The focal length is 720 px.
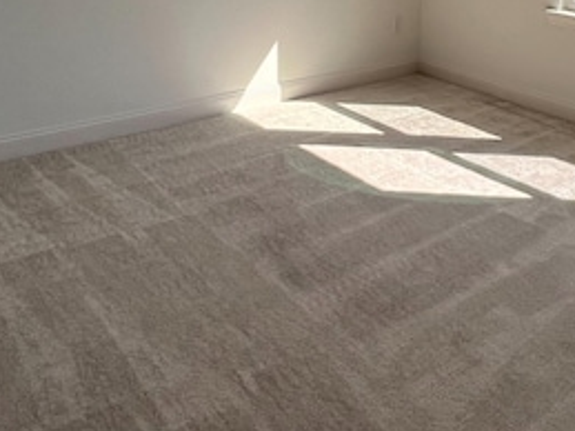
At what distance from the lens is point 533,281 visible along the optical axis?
265 cm

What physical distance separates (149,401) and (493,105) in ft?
10.1

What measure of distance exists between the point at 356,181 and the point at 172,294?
1182mm

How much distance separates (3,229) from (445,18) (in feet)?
10.3

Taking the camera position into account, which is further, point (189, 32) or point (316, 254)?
point (189, 32)

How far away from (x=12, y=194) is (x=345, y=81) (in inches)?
90.7

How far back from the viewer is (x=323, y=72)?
184 inches

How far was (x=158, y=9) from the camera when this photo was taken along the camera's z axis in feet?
12.6

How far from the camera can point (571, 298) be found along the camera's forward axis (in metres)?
2.55

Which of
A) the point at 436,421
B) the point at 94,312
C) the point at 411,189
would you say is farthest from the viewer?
the point at 411,189

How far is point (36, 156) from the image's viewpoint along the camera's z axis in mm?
3764

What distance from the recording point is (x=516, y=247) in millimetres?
2868

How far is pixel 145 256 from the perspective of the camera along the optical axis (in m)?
2.86

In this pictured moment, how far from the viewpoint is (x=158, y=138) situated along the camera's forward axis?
3982 mm

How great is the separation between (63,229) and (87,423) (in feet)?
3.77

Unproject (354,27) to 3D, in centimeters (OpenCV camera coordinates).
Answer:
(45, -126, 467)

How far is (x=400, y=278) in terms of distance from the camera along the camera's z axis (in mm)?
2693

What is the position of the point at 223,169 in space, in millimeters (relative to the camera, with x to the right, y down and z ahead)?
(-308, -239, 3589)

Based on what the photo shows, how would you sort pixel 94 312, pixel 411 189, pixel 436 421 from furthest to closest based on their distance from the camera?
pixel 411 189 → pixel 94 312 → pixel 436 421

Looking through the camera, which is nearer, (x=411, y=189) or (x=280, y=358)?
(x=280, y=358)

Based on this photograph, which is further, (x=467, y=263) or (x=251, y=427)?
(x=467, y=263)

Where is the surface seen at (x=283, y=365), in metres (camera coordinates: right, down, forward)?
(0.00, 0.44, 2.29)

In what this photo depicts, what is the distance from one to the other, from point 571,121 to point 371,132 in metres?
1.22
